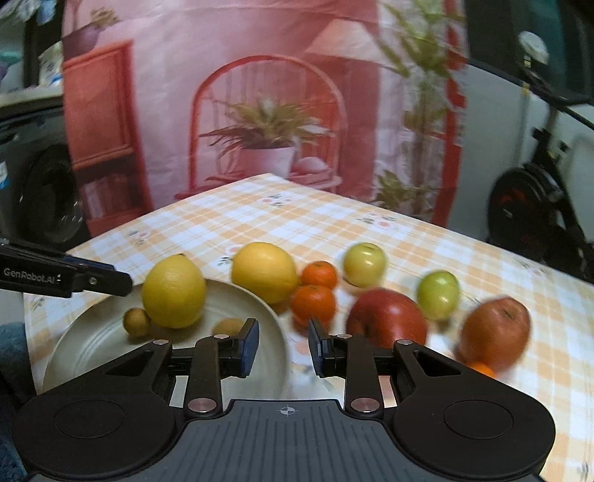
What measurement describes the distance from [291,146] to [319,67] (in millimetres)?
234

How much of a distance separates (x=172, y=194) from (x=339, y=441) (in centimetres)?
72.2

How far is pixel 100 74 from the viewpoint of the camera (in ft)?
1.439

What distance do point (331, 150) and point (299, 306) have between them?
61.1cm

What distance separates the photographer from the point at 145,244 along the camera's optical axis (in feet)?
1.216

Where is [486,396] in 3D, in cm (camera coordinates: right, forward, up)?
(5.0, 4.8, -3.4)

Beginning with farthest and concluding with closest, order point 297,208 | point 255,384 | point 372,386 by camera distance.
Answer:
point 297,208 → point 255,384 → point 372,386

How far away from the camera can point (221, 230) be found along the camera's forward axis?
401 mm

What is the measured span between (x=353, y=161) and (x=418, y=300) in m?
0.621

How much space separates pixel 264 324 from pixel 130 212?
0.612 metres

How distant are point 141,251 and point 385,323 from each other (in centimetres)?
32.8

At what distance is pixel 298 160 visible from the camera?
2.327 ft

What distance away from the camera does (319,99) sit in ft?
2.079

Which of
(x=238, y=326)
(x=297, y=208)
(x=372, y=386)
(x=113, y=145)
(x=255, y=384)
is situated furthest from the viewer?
(x=113, y=145)

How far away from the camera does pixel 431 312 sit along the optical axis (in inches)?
8.57

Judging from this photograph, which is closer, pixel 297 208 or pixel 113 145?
pixel 297 208

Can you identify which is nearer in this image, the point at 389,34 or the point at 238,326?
the point at 238,326

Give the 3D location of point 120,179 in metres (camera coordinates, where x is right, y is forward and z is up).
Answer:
(-0.417, 0.598, 0.204)

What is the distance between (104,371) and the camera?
0.206 ft

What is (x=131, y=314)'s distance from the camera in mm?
204

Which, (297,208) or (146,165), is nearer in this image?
(297,208)

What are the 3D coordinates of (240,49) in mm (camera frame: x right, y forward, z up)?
(-105, 517, 505)

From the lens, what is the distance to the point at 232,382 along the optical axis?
0.602ft
